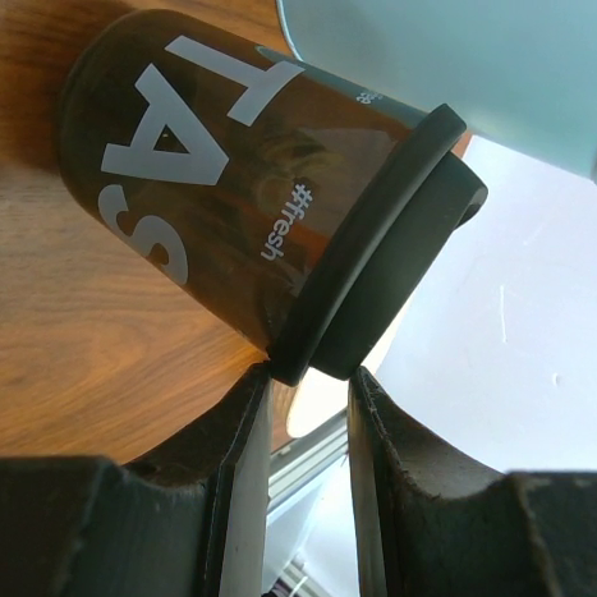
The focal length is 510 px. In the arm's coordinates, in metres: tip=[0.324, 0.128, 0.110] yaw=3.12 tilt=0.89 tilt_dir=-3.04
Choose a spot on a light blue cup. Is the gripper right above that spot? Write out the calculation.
Light blue cup: pixel (595, 88)
Spot straight below the gripper: (108, 244)
Gap right in the picture ≈ 0.095 m
Gap up in the picture ≈ 0.064 m
Picture right, in the arm's axes = (cos(yaw), sin(yaw)) = (cos(3.12), sin(3.12)) = (-1.000, 0.022)
Picture up, in the arm's axes = (-sin(yaw), cos(yaw)) = (-0.022, -1.000)
Move = gap right × picture right + gap up × picture up = 0.095 × (-1.000, 0.022) + 0.064 × (-0.022, -1.000) = (-0.096, -0.062) m
New position = tip + move = (0.324, 0.128) + (-0.096, -0.062) = (0.228, 0.066) m
Distance to move = √((-0.096)² + (-0.062)²) = 0.114 m
Lined up (within 0.02 m)? 0.114 ≥ 0.02, so no
